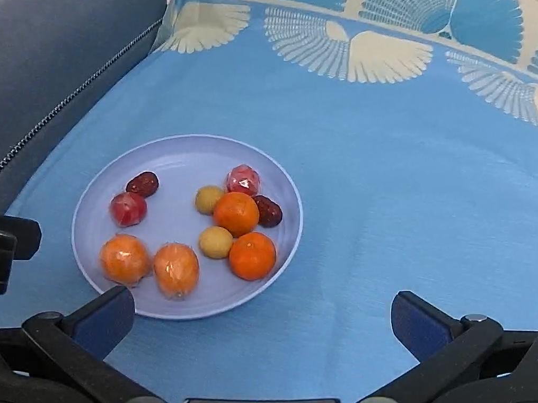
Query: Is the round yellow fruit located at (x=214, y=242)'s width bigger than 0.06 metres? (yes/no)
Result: No.
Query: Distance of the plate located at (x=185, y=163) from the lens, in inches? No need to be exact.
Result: About 15 inches.
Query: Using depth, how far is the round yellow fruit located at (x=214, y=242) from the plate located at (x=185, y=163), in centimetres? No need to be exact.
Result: About 11 centimetres.
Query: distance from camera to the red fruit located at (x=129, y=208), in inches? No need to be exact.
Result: About 13 inches.
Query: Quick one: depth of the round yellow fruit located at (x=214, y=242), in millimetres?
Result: About 316 millimetres.
